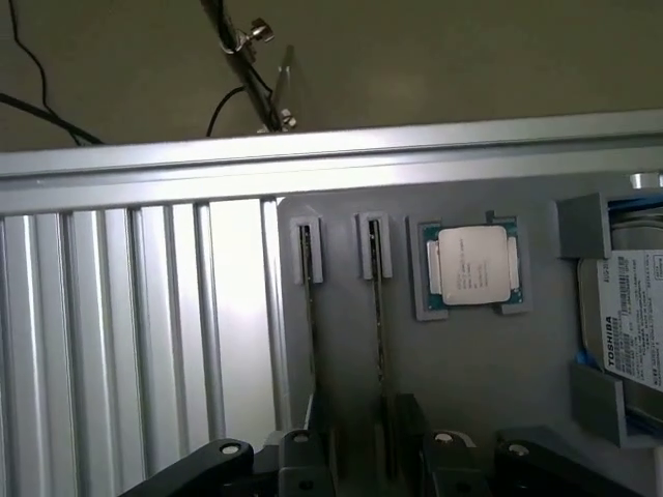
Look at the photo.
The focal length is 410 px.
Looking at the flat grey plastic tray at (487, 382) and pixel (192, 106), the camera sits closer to the flat grey plastic tray at (487, 382).
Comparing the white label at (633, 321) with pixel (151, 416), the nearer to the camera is the white label at (633, 321).
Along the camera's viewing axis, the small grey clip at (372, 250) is 21 cm out.
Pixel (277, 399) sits 24 cm from the camera.
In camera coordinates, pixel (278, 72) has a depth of 109 cm.
